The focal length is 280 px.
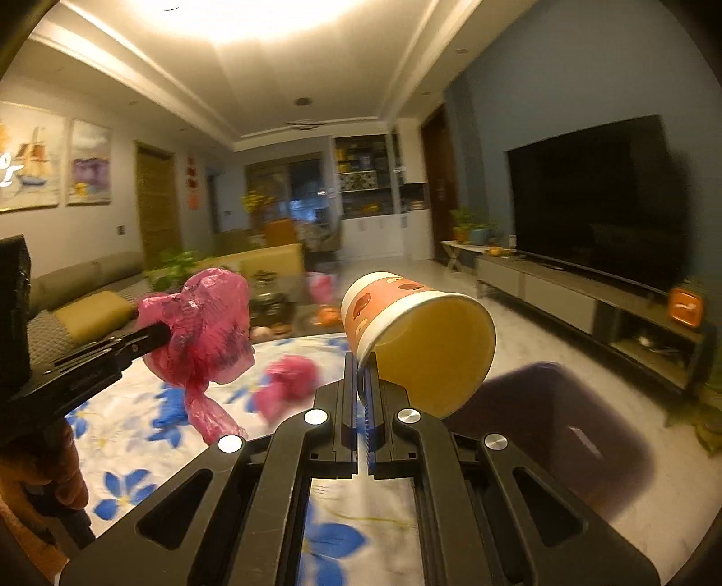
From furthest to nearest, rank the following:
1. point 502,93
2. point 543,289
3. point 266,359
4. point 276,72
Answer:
point 276,72 > point 502,93 > point 543,289 > point 266,359

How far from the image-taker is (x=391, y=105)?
371.0 centimetres

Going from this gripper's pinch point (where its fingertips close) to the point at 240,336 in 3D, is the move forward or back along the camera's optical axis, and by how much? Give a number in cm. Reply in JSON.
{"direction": "forward", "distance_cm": 5.7}

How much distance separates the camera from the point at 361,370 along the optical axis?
0.367 feet

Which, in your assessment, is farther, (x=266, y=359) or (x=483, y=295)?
(x=483, y=295)

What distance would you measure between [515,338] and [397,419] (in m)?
1.763

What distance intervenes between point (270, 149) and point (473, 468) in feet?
18.364

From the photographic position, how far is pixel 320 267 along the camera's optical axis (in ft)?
12.305

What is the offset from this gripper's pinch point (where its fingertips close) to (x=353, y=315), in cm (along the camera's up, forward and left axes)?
(2.6, 1.4, 0.4)

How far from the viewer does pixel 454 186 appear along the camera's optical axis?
11.038 ft

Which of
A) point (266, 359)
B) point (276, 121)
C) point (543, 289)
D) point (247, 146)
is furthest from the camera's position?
point (247, 146)

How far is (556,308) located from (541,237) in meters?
0.634

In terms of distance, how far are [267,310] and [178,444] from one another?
829 mm

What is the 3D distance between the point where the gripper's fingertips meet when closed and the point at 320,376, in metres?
0.264

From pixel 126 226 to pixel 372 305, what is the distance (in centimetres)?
311.5

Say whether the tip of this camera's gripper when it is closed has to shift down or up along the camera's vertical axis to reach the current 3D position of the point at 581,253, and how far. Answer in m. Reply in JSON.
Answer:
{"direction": "up", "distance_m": 0.290}

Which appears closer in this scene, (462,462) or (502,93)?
(462,462)

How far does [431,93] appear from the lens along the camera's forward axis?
2968 mm

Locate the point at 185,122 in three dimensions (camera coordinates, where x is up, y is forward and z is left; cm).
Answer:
(224.5, 259.4, 225.1)

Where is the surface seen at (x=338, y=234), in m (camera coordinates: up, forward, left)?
(0.833, 3.774, 0.276)

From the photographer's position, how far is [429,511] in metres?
0.048

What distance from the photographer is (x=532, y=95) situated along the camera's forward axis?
1403 millimetres

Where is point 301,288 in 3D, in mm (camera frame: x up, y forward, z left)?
(53, 2081, 431)

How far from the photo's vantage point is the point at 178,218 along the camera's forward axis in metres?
3.141

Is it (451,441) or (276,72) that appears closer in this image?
(451,441)

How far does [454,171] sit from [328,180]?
2451mm

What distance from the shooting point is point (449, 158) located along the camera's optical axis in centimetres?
328.6
